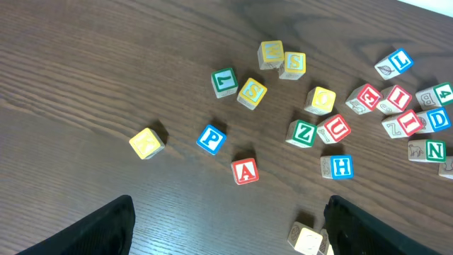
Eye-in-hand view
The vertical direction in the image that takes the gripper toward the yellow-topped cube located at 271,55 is up.
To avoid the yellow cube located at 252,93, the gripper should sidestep left.
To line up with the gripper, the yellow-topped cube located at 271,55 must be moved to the left in this image.
